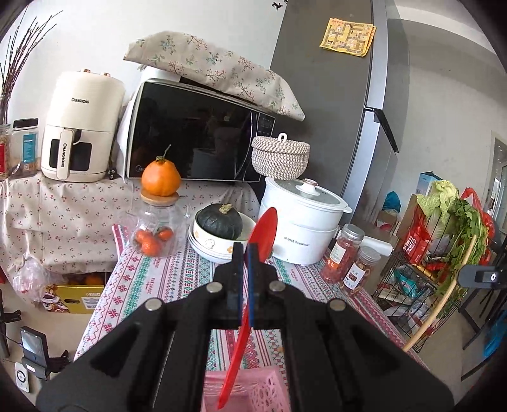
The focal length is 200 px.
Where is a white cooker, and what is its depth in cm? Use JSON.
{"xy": [310, 212], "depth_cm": 41.2}
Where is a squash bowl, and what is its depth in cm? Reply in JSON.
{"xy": [215, 243], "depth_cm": 38.3}
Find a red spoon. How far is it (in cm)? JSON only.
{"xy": [263, 235], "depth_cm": 15.3}
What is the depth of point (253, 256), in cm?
10.3
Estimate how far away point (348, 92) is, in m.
0.584
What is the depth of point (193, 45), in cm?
35.7
